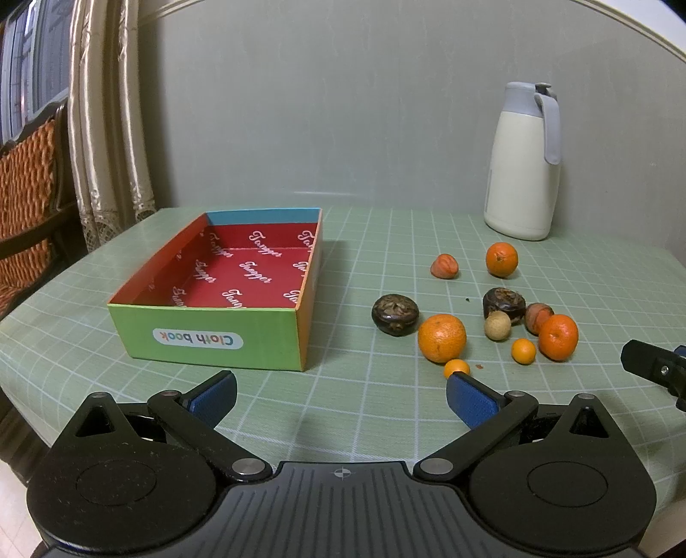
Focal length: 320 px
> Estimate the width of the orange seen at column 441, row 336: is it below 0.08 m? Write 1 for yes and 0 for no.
1
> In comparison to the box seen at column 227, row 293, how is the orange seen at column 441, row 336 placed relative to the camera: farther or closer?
Closer.
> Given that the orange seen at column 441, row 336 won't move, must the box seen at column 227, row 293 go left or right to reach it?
Right.
